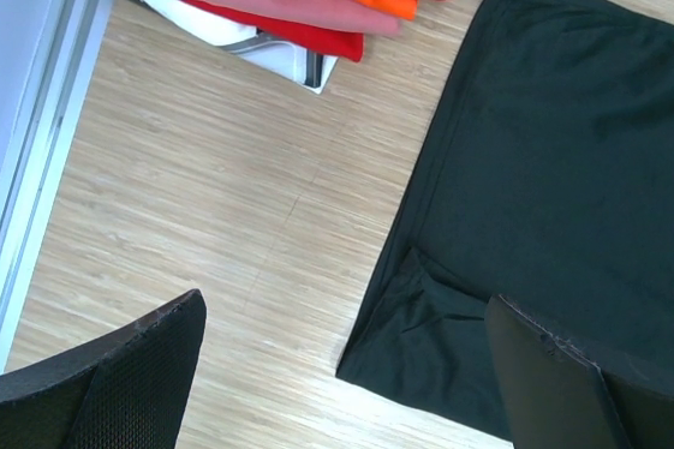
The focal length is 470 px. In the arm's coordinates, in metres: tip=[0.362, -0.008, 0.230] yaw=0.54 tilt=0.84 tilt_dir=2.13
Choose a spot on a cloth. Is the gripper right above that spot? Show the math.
Cloth: pixel (400, 5)
Going straight down, the gripper lands at: (359, 256)
Offset right in the picture ≈ 0.028 m
Offset up in the picture ≈ 0.165 m
Picture right, in the arm's axes = (cos(yaw), sin(yaw)) = (cos(0.54), sin(0.54)) = (0.858, 0.514)
Picture up, in the arm's axes = (-sin(yaw), cos(yaw)) = (-0.514, 0.858)
Move = offset right · picture right + offset up · picture up = 0.028 · (0.858, 0.514) + 0.165 · (-0.514, 0.858) = (-0.061, 0.156) m
New position = tip + move = (0.362, -0.008) + (-0.061, 0.156) = (0.301, 0.148) m
Length of the move = √((-0.061)² + 0.156²) = 0.168 m
Lined up (within 0.02 m)? 0.168 ≥ 0.02, so no
